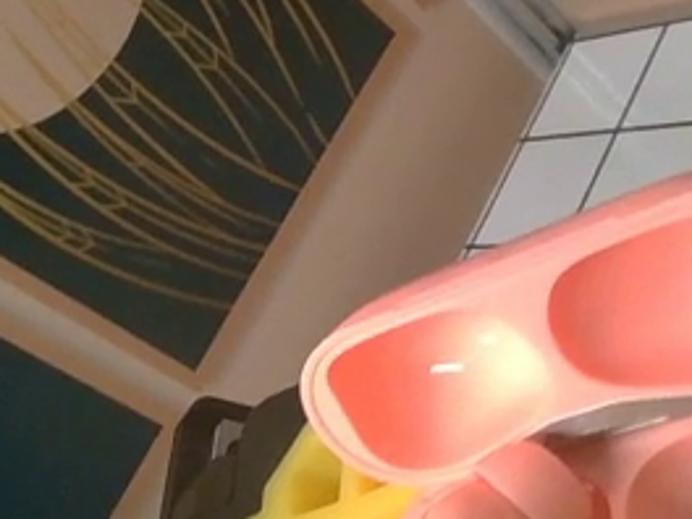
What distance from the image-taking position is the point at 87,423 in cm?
71.3

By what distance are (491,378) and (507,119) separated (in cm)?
79.9

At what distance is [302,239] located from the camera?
79.2cm

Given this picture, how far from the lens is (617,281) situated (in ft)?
0.32

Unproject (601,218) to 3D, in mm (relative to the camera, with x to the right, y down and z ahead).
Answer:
(23, -4, 92)

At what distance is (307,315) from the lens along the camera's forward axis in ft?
2.61

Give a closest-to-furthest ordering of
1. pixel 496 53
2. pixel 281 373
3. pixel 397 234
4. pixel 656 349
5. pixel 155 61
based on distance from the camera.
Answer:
pixel 656 349 < pixel 155 61 < pixel 281 373 < pixel 397 234 < pixel 496 53

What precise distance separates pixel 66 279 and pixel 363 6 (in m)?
0.31

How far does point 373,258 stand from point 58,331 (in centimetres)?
24.3

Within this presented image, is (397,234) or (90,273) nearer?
(90,273)

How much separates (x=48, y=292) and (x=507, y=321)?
2.074 feet

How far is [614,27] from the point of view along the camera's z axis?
0.83 meters

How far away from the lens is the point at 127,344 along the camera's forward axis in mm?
726

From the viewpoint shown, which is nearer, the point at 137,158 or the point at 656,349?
the point at 656,349

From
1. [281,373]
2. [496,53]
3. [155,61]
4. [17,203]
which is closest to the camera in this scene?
[17,203]

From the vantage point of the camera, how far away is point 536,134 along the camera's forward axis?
0.81 m

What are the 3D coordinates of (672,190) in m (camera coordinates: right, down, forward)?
(0.029, -0.006, 0.089)

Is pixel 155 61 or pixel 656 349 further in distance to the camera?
pixel 155 61

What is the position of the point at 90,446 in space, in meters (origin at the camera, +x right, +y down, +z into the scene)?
(-0.167, 0.125, 0.714)

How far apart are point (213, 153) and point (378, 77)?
0.15 m

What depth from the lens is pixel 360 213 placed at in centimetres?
81.7

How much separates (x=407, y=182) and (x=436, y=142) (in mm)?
44

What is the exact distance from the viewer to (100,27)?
0.71 meters
